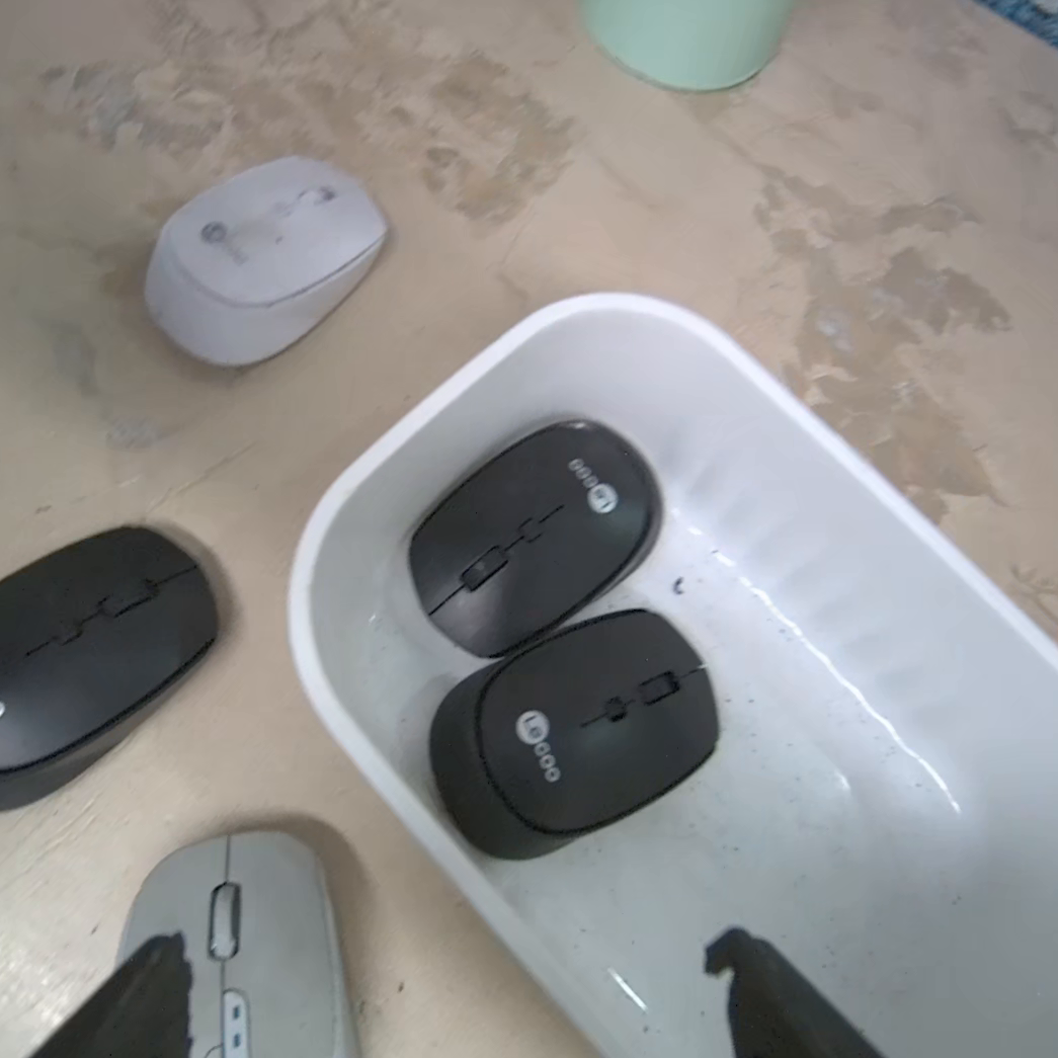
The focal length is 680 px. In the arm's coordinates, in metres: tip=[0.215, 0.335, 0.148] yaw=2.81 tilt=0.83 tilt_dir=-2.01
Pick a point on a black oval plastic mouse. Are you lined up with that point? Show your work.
Black oval plastic mouse: pixel (541, 532)
Where the gripper would land if lowered straight down: (410, 920)
Offset right in the picture ≈ 0.038 m
Offset up in the picture ≈ 0.116 m
Picture right, in the arm's axes = (cos(yaw), sin(yaw)) = (cos(2.81), sin(2.81)) = (-0.946, 0.326)
Picture up, in the arm's axes = (-sin(yaw), cos(yaw)) = (-0.326, -0.946)
Move = offset right × picture right + offset up × picture up = 0.038 × (-0.946, 0.326) + 0.116 × (-0.326, -0.946) = (-0.074, -0.097) m
Target = tip + move = (0.215, 0.335) + (-0.074, -0.097) = (0.141, 0.238) m
Length of the move = √((-0.074)² + (-0.097)²) = 0.122 m
Lined up (within 0.02 m)? 0.122 ≥ 0.02, so no
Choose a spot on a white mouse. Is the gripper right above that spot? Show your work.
White mouse: pixel (270, 244)
Where the gripper would land if lowered straight down: (410, 920)
Offset right in the picture ≈ -0.063 m
Offset up in the picture ≈ 0.219 m
Picture right, in the arm's axes = (cos(yaw), sin(yaw)) = (cos(2.81), sin(2.81)) = (-0.946, 0.326)
Picture up, in the arm's axes = (-sin(yaw), cos(yaw)) = (-0.326, -0.946)
Move = offset right × picture right + offset up × picture up = -0.063 × (-0.946, 0.326) + 0.219 × (-0.326, -0.946) = (-0.012, -0.228) m
Target = tip + move = (0.215, 0.335) + (-0.012, -0.228) = (0.203, 0.107) m
Length of the move = √((-0.012)² + (-0.228)²) = 0.228 m
Lined up (within 0.02 m)? 0.228 ≥ 0.02, so no
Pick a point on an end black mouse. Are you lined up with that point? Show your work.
End black mouse: pixel (34, 674)
Where the gripper would land if lowered straight down: (410, 920)
Offset right in the picture ≈ -0.116 m
Offset up in the picture ≈ 0.064 m
Picture right, in the arm's axes = (cos(yaw), sin(yaw)) = (cos(2.81), sin(2.81)) = (-0.946, 0.326)
Picture up, in the arm's axes = (-sin(yaw), cos(yaw)) = (-0.326, -0.946)
Move = offset right × picture right + offset up × picture up = -0.116 × (-0.946, 0.326) + 0.064 × (-0.326, -0.946) = (0.089, -0.098) m
Target = tip + move = (0.215, 0.335) + (0.089, -0.098) = (0.304, 0.237) m
Length of the move = √(0.089² + (-0.098)²) = 0.132 m
Lined up (within 0.02 m)? 0.132 ≥ 0.02, so no
